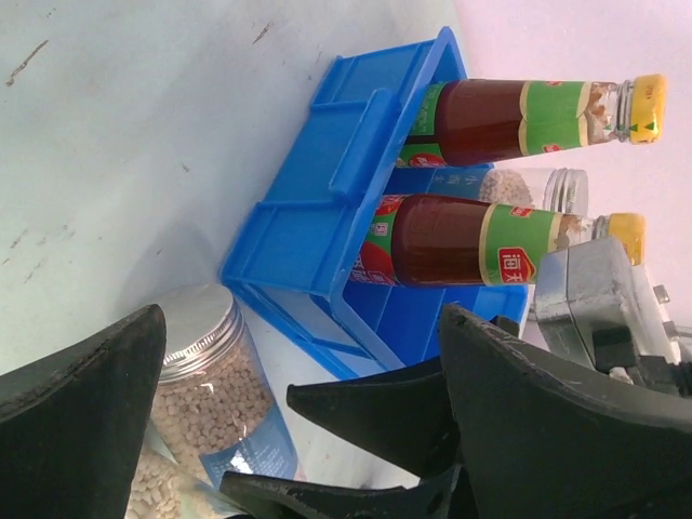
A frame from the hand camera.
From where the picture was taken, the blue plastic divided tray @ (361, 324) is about 237 millimetres away.
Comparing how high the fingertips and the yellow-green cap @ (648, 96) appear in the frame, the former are lower.
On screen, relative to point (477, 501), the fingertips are higher.
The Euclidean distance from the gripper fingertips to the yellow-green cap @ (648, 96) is 206 millimetres.
